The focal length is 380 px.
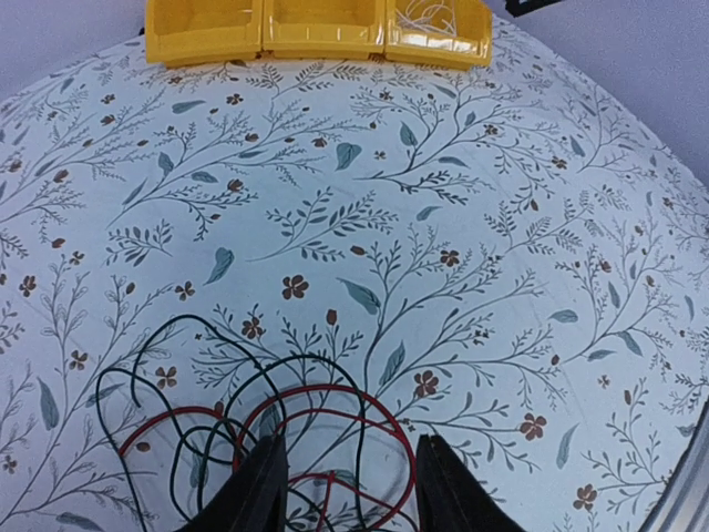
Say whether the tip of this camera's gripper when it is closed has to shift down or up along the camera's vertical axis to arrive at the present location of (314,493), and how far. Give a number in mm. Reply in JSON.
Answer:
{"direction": "down", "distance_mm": 67}

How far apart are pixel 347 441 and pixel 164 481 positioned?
0.10 meters

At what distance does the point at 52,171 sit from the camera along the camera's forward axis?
25.4cm

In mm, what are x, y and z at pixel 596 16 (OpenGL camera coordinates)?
(382, 380, -416)

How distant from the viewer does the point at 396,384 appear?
7.94 inches

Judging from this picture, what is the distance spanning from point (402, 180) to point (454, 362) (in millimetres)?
142

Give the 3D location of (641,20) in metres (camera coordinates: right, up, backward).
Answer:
(0.427, 0.352, -0.360)

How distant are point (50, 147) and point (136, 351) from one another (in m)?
0.24

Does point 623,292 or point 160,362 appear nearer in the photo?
point 160,362

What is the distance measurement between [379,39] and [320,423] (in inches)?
13.41

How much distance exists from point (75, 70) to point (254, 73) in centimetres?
24.5

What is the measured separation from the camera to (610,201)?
305 mm

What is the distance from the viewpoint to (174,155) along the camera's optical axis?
0.27 m

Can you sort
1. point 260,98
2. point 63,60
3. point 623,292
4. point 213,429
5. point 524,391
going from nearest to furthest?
point 213,429 → point 524,391 → point 623,292 → point 260,98 → point 63,60

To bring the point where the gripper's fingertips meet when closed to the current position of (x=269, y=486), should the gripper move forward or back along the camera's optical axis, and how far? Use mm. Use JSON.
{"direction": "back", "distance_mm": 18}

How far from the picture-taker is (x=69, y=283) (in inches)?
8.15

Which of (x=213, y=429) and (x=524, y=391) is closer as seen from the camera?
(x=213, y=429)

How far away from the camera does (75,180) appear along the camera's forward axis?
251 mm

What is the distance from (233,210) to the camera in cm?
25.0

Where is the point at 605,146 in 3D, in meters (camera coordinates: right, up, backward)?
(0.292, 0.131, -0.353)

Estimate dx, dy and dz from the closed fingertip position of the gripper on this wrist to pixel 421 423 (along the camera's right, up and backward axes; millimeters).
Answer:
(38, -37, -97)

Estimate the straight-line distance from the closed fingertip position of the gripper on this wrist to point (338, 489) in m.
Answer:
0.10

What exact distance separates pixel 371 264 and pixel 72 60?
46.8cm

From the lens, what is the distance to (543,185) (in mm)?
299

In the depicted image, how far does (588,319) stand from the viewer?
235 mm

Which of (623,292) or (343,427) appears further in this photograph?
(623,292)

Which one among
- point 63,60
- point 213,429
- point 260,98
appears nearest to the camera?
point 213,429
